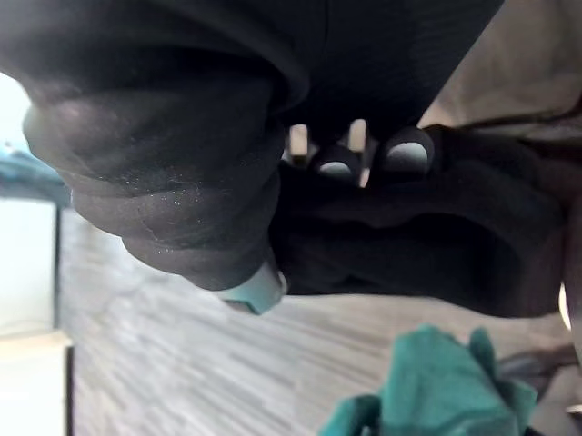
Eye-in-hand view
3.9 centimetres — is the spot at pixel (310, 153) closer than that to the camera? No.
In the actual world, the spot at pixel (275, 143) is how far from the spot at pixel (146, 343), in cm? 156.1 centimetres.
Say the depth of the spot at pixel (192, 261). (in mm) 73 millimetres.
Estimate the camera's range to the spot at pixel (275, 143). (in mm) 67 millimetres.
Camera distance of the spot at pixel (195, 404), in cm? 109.8 centimetres.
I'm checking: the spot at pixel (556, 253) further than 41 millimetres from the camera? Yes.
